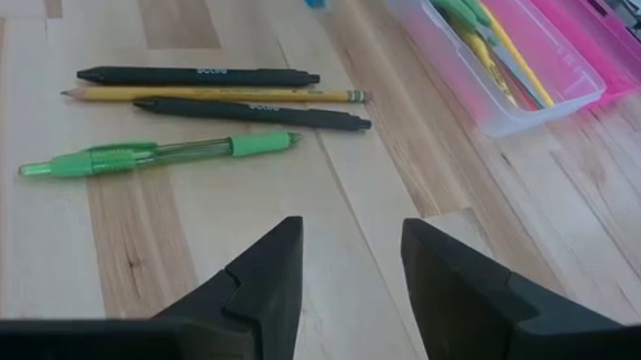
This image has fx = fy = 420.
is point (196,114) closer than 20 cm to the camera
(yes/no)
No
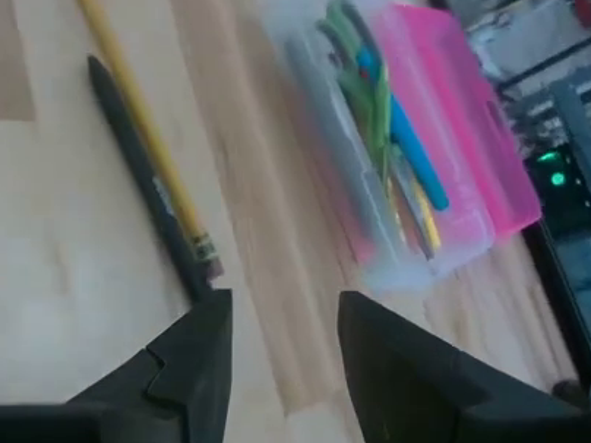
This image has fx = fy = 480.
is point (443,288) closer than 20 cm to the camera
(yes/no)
No
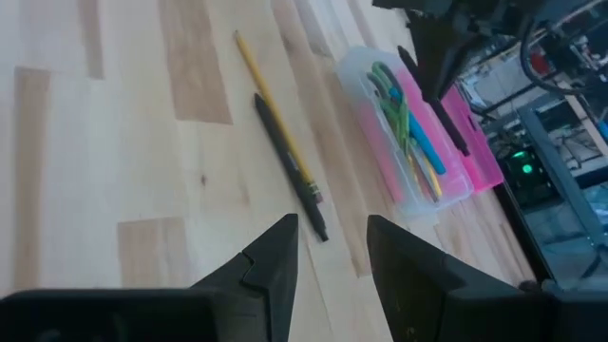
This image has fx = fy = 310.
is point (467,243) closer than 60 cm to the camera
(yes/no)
Yes
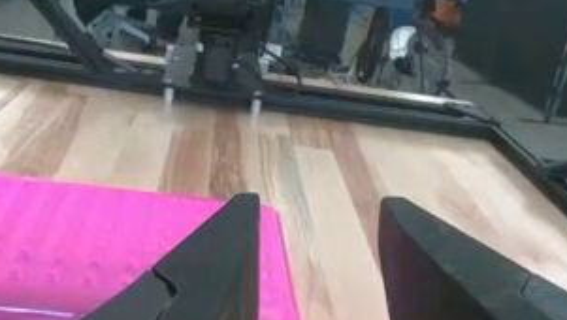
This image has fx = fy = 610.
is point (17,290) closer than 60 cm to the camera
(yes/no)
Yes
